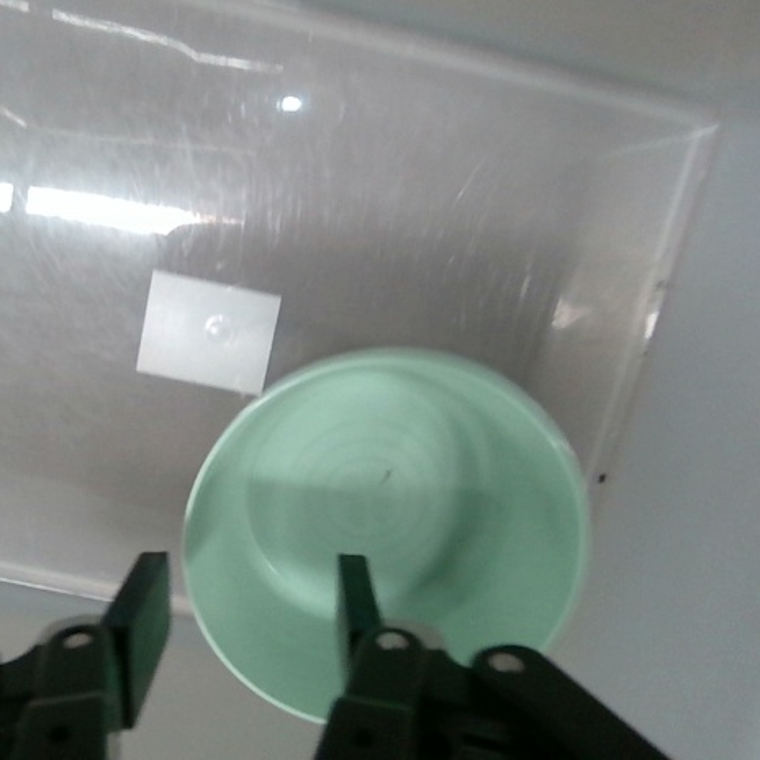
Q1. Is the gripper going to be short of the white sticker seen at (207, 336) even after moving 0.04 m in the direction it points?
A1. yes

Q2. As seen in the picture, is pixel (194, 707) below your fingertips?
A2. yes

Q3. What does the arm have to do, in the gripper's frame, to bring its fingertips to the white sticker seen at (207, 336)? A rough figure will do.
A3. 2 cm left, 7 cm up, 7 cm forward

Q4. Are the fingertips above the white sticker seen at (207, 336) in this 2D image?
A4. no

